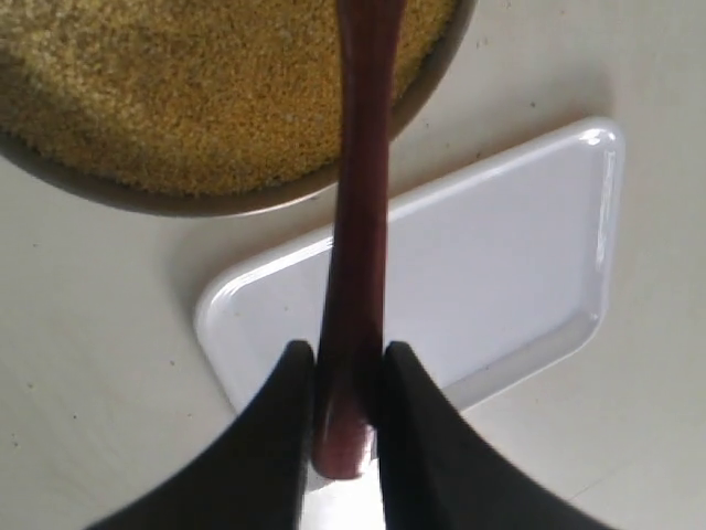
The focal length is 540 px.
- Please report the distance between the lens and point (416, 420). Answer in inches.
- About 3.4 inches
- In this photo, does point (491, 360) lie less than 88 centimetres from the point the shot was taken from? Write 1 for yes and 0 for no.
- 1
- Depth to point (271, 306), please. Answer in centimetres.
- About 28.2 centimetres
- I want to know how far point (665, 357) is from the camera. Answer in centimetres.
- About 50.2 centimetres
